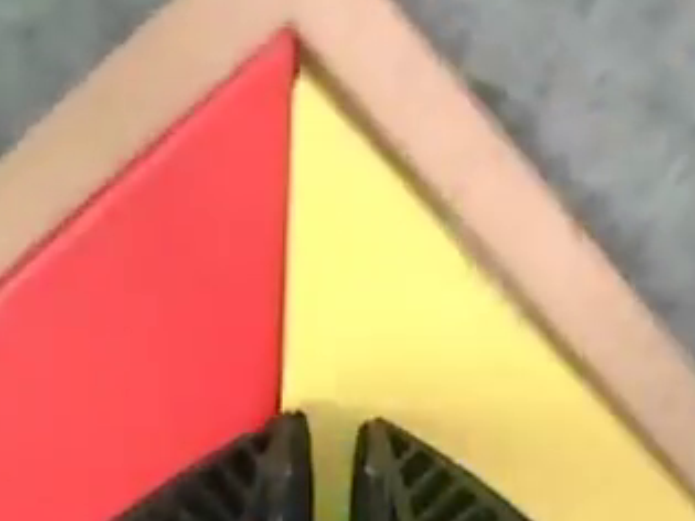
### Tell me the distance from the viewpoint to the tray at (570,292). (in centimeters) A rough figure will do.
12

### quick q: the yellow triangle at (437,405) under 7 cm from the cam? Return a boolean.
False

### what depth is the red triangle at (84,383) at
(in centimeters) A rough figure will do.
12

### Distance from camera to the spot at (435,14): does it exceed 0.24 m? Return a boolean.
False

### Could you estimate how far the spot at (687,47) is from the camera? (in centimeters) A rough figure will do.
12

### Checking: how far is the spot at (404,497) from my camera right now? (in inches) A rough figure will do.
4

